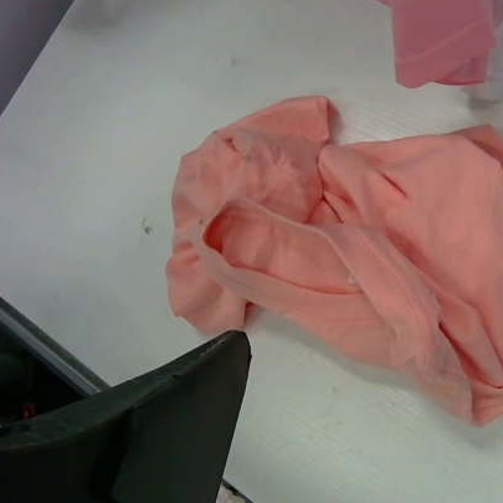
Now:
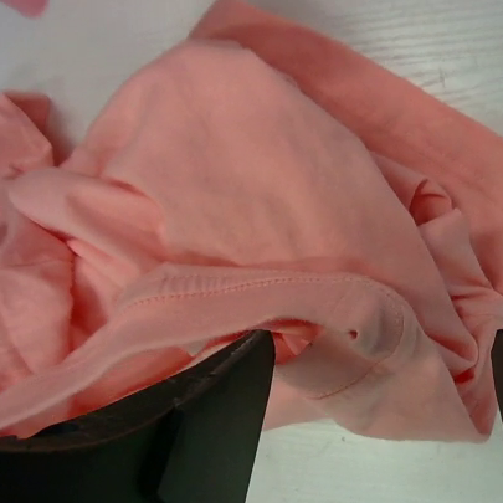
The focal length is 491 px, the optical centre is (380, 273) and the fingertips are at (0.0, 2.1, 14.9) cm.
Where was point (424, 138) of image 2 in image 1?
out of view
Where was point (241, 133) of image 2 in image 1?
[471, 193]
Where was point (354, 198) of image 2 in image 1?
out of view
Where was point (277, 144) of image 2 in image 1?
[486, 209]
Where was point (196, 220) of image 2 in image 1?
[423, 216]
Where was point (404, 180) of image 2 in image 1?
out of view
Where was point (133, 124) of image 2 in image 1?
[408, 156]
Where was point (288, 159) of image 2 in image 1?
[487, 219]
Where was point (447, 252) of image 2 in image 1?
out of view
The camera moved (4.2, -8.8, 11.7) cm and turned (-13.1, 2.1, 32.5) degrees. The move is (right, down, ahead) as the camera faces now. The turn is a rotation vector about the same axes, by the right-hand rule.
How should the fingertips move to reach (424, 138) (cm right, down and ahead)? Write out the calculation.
In image 1: out of view, so can't triangulate
Depth by eye ≈ 21.5 cm
Right of the camera = (x − centre x) × depth ÷ focal length = (424 − 380) × 21.5 ÷ 491 = 1.9 cm
Down from the camera = (y − centre y) × depth ÷ focal length = (138 − 273) × 21.5 ÷ 491 = -5.9 cm
From the fingertips = (right, down, depth) − fingertips = (1.9, -5.9, 21.5) − (0.0, 2.1, 14.9) = (1.9, -8.0, 6.6) cm
Would closing now pinch that exact spot? no
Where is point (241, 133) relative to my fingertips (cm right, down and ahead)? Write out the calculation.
In image 1: (471, 193)
Lens distortion: small
Corrected for the turn = (471, 193) rotated by (13.1, -2.1, -32.5) degrees = (366, 43)
Shift in x = 366 − 241 = 125 px
Pixels from centre = 366 − 380 = -14 px
Depth = (focal length × move right − pixels from centre × move ahead) ÷ shift = (491 × 4.2 − (-14) × 11.7) ÷ 125 = (2062.2 − (-163.8)) ÷ 125 = 2226 ÷ 125 = 17.8 cm
Right of the camera = (x − centre x) × depth ÷ focal length = (241 − 380) × 17.8 ÷ 491 = -5.0 cm
Down from the camera = (y − centre y) × depth ÷ focal length = (133 − 273) × 17.8 ÷ 491 = -5.1 cm
From the fingertips = (right, down, depth) − fingertips = (-5.0, -5.1, 17.8) − (0.0, 2.1, 14.9) = (-5.0, -7.2, 2.9) cm
Would closing now pinch that exact spot? no
